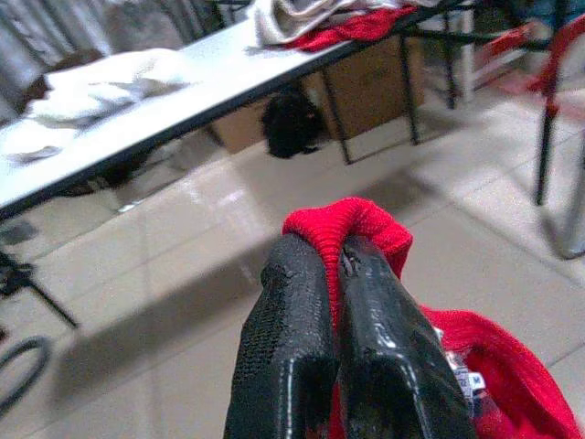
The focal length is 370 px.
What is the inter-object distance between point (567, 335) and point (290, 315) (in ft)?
3.206

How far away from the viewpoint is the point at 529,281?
3.022ft

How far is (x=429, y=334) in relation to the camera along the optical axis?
6.2 centimetres

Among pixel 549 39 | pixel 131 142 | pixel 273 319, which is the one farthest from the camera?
pixel 549 39

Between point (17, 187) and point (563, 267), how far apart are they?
45.81 inches

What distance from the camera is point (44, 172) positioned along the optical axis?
58.7 centimetres

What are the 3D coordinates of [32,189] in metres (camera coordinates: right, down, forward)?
(-0.388, -0.045, 0.543)

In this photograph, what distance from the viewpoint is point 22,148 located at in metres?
0.651

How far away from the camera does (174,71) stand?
70.5 cm

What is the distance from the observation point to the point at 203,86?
671 mm

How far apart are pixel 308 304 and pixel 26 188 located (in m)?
0.636

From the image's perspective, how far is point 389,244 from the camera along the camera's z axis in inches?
3.74

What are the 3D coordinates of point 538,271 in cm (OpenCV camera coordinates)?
(61.1, 12.8, 93.2)

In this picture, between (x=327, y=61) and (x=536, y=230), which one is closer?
(x=327, y=61)

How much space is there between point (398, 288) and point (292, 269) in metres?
0.020

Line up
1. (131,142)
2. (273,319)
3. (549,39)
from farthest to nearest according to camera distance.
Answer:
(549,39), (131,142), (273,319)

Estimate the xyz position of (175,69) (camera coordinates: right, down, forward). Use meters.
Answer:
(-0.231, -0.288, 0.705)

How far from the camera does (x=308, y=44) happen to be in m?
0.627

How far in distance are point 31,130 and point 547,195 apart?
131.1 cm

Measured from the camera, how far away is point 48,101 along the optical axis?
0.686 metres

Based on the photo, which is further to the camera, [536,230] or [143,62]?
[536,230]

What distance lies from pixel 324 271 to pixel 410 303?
0.017 meters

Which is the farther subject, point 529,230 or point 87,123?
point 529,230
